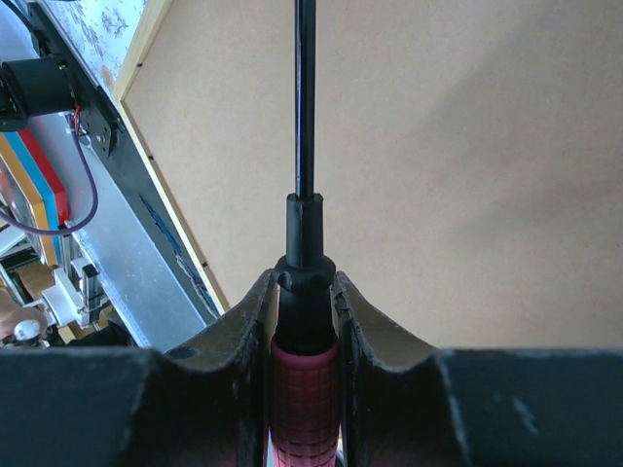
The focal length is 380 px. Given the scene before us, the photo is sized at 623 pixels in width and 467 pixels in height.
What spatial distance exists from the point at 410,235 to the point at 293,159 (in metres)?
0.093

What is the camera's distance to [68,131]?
0.557m

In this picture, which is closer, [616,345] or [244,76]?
[616,345]

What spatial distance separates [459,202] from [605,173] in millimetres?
59

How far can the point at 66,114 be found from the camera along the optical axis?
54.5cm

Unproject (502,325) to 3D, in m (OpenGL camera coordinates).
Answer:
(0.100, -0.047, -0.197)

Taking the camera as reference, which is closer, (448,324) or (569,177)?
(569,177)

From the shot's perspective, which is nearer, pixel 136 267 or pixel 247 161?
pixel 247 161

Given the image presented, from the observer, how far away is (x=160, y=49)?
1.018ft

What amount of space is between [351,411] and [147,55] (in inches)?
13.69

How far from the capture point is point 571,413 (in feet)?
0.102

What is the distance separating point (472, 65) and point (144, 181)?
398mm

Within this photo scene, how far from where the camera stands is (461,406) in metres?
0.034

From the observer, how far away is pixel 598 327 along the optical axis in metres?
0.165

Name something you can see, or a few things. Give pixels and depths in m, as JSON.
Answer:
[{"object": "black shaft", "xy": [304, 97], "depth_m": 0.093}, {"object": "screwdriver", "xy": [304, 370], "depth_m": 0.104}]

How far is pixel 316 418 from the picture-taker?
10.5 centimetres

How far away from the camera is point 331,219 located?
9.94 inches

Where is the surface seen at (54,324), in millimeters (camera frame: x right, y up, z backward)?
(-691, -243, -1024)
